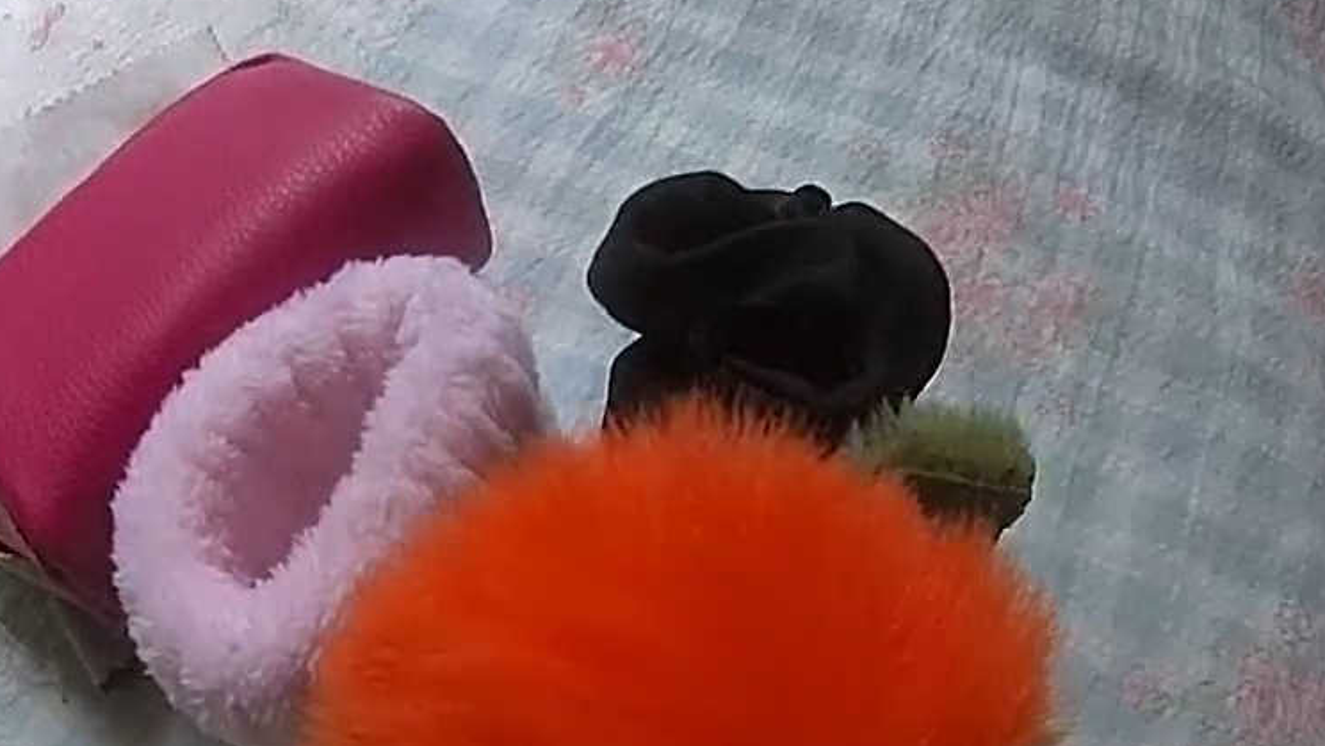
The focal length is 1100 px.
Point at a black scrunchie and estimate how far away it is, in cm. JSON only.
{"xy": [802, 308], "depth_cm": 15.6}
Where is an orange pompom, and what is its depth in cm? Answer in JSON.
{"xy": [684, 734], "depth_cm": 7.7}
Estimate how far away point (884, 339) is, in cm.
15.8
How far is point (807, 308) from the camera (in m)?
0.16
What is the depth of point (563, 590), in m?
0.09
